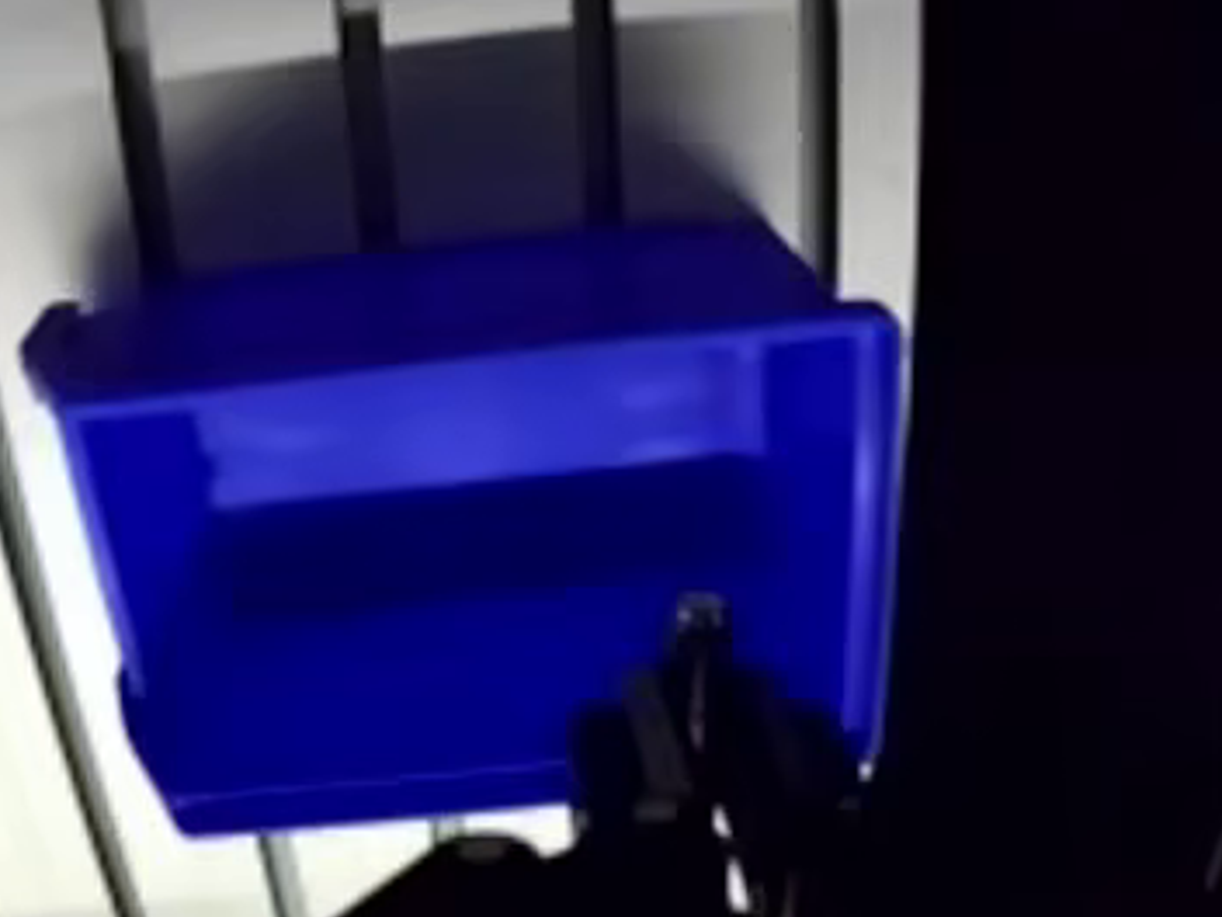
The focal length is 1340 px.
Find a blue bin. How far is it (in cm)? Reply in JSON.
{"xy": [425, 453], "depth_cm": 31.3}
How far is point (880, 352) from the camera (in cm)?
23.0
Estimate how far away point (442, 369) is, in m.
0.228
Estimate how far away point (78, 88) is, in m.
0.267
